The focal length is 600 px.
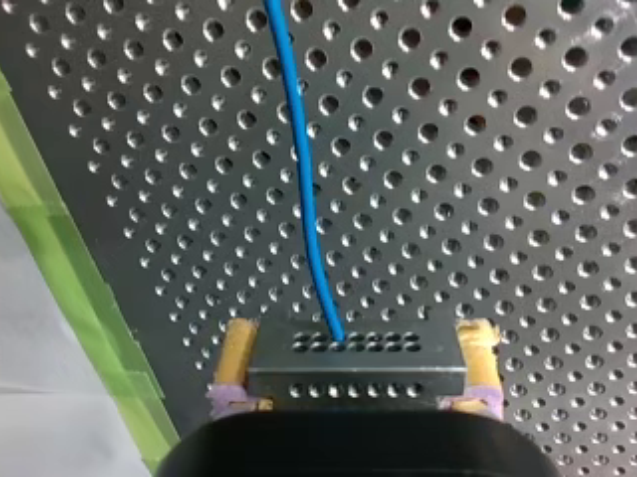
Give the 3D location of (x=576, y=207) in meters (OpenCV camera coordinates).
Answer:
(0.114, -0.014, 0.261)

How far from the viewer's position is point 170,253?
1.096ft

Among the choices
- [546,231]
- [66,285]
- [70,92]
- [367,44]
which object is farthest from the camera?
[66,285]

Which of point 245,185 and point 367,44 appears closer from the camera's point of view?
point 367,44

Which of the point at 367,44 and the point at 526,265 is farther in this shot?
the point at 526,265

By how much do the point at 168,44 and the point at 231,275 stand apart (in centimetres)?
12.4

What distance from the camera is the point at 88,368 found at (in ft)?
1.352

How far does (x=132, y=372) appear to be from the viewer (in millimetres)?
402

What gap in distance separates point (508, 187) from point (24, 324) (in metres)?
0.323

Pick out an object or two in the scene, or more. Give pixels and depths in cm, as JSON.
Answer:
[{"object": "connector", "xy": [355, 370], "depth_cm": 10.7}]

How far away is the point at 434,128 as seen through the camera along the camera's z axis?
26.0 centimetres

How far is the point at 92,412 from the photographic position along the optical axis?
0.442 m

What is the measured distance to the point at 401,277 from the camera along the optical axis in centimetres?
30.5

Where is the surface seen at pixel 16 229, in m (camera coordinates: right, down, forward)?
(-0.173, -0.005, 0.356)

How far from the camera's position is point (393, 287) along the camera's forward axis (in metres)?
0.310

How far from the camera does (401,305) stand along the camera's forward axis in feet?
1.035

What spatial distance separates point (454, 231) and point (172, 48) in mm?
152

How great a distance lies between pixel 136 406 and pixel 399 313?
212mm
